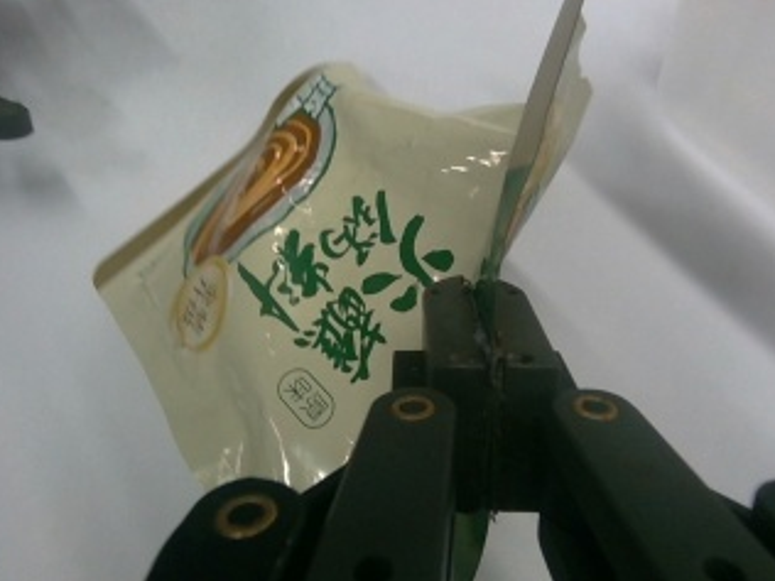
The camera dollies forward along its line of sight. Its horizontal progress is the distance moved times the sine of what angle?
~26 deg.
